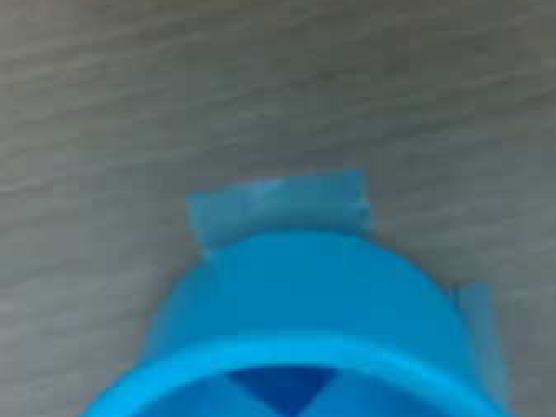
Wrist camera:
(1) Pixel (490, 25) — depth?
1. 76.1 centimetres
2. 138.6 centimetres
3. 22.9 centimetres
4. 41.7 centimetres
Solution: 3.
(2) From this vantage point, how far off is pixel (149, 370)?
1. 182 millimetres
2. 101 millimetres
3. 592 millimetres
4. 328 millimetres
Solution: 1.
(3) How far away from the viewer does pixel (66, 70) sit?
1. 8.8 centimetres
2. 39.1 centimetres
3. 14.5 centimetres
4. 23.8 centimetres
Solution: 4.
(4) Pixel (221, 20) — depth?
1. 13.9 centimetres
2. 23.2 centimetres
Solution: 2.
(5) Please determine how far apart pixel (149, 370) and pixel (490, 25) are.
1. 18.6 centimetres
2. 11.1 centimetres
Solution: 2.
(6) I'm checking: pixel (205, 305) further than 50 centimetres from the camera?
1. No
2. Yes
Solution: 1.
